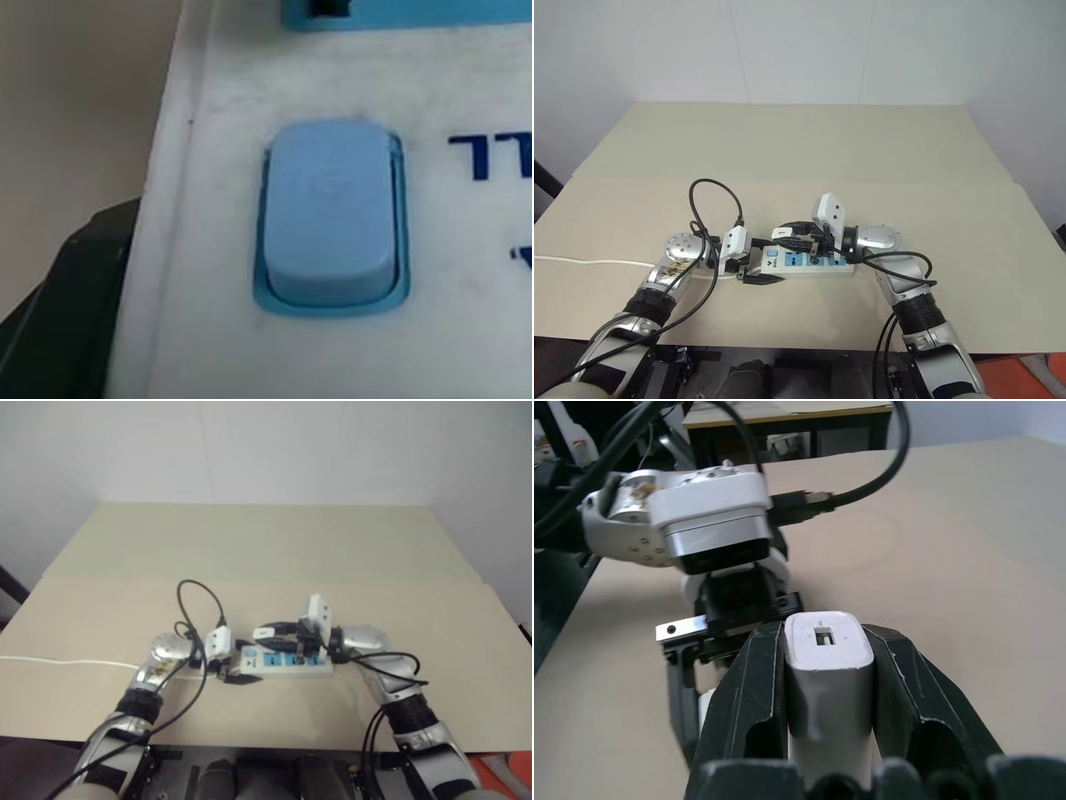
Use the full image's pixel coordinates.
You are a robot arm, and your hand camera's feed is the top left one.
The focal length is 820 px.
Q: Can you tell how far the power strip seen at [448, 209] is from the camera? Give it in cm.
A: 6.9 cm
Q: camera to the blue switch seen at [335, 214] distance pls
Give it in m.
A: 0.068 m
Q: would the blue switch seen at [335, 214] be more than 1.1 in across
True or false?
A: false
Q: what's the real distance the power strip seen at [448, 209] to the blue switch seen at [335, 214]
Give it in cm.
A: 1.0 cm
